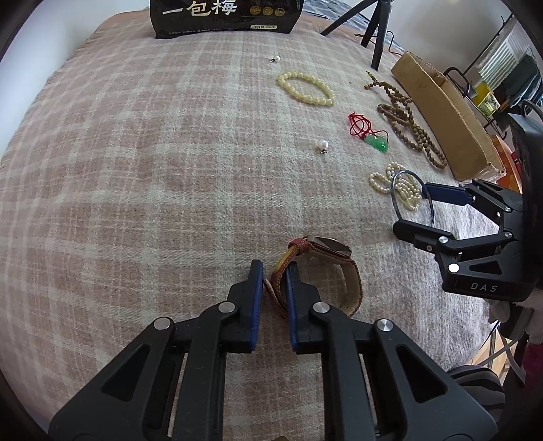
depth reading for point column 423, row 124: 238 mm
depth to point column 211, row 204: 131 mm
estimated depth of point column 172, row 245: 117 mm
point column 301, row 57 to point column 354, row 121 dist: 133 mm
